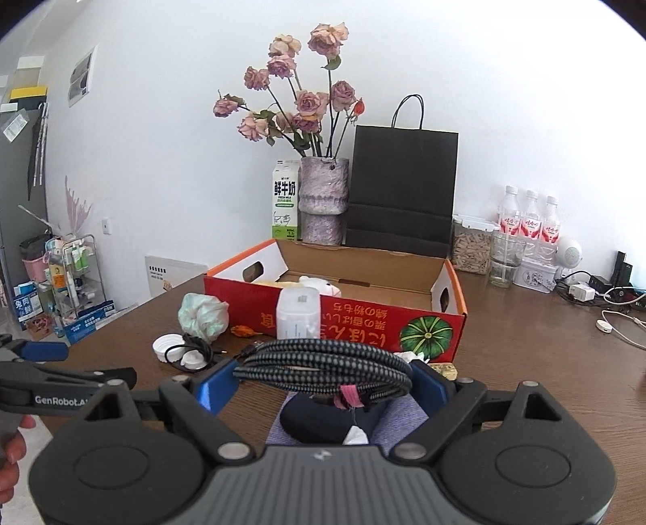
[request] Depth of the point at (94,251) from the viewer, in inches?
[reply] 54.7 in.
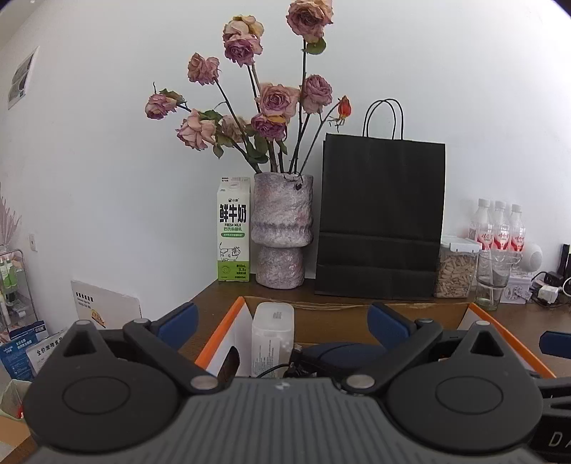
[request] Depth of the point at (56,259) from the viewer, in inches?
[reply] 34.4 in.
